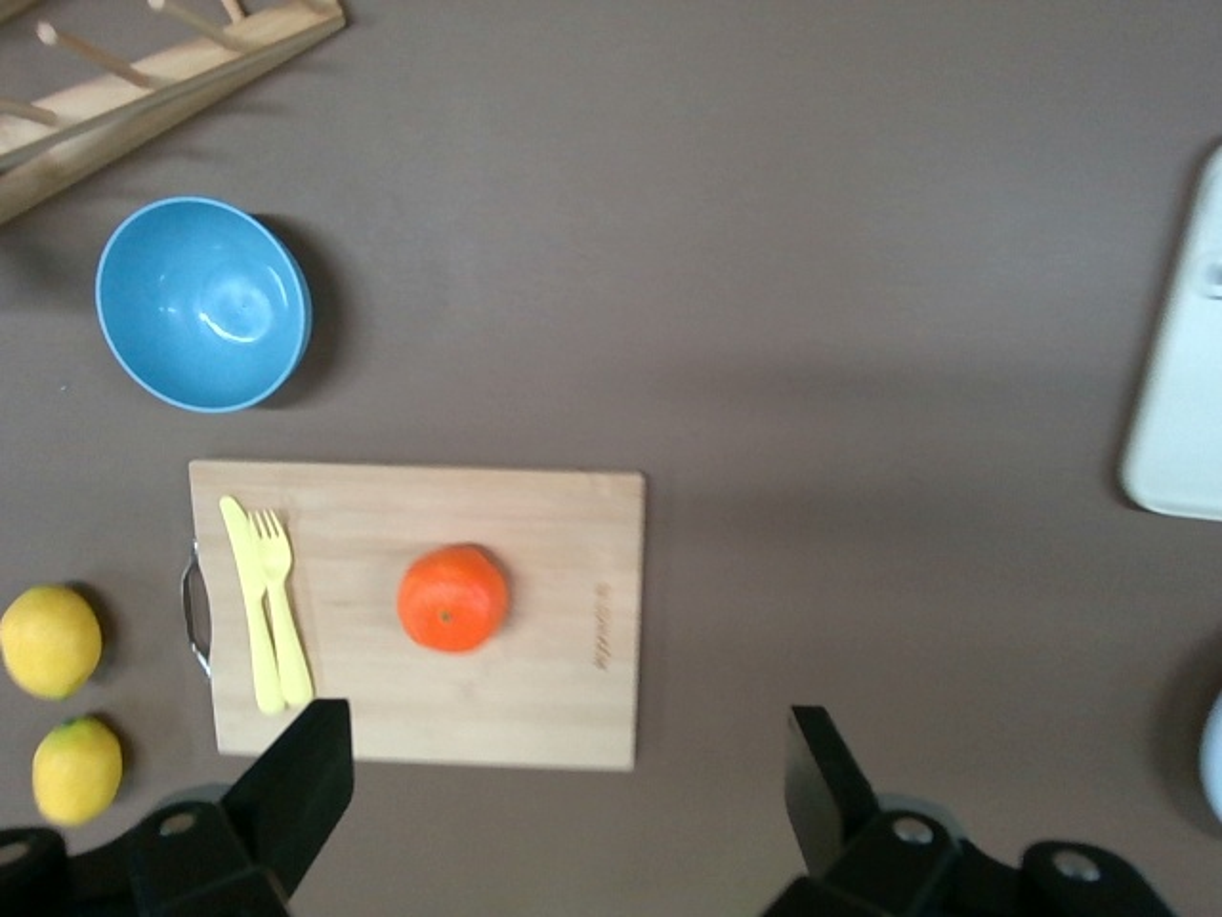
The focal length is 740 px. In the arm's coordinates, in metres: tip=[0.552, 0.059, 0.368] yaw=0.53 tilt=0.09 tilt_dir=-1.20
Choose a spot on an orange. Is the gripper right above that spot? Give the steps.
Orange: at (455, 591)
Spot straight below the gripper: (610, 457)
Error right in the picture ~ -0.103 m
Error up in the picture ~ -0.077 m
Picture right, in the arm's axes = (cos(yaw), sin(yaw)) = (cos(0.53), sin(0.53)) = (0.863, 0.506)
Picture up, in the arm's axes = (-sin(yaw), cos(yaw)) = (-0.506, 0.863)
Move = error right * picture right + error up * picture up = -0.103 * (0.863, 0.506) + (-0.077) * (-0.506, 0.863) = (-0.050, -0.119) m
Target = tip + move = (0.552, 0.059) + (-0.050, -0.119) = (0.502, -0.060) m
Distance to move = sqrt((-0.050)**2 + (-0.119)**2) = 0.129 m
Lined up (within 0.02 m)? 0.129 >= 0.02, so no
